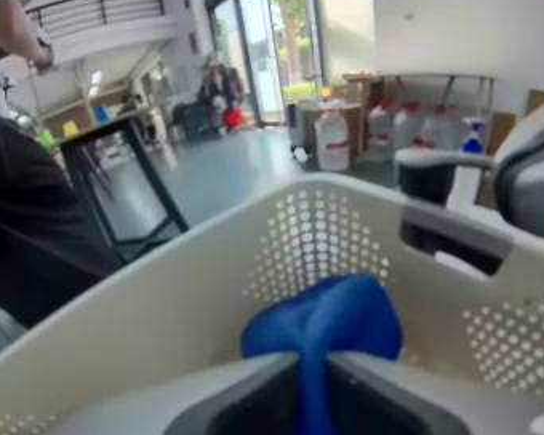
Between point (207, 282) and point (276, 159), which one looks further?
point (276, 159)

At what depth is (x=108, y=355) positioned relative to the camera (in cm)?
12.9

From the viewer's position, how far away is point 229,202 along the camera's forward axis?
5.999ft

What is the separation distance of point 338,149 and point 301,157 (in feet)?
2.048

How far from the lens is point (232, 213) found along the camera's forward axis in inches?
6.59

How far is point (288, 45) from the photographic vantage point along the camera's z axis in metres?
3.083

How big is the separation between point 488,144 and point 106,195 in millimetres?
3992

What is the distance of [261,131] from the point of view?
3922 millimetres

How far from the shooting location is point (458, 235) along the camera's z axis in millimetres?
122

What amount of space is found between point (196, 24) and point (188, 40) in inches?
17.39

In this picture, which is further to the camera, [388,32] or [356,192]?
[388,32]

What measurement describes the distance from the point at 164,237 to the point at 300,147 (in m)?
1.579

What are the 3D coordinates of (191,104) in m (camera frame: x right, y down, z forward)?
(-1.600, -2.199, 4.504)

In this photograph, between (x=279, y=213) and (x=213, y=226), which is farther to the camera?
(x=279, y=213)

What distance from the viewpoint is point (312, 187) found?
0.637 feet

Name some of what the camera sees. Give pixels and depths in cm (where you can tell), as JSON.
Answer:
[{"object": "towel", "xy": [322, 338]}, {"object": "basket wall", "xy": [112, 354], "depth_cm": 13.1}]

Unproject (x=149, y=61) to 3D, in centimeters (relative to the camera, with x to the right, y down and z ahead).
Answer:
(-303.2, -378.5, 518.1)

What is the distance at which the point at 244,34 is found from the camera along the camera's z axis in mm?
3532
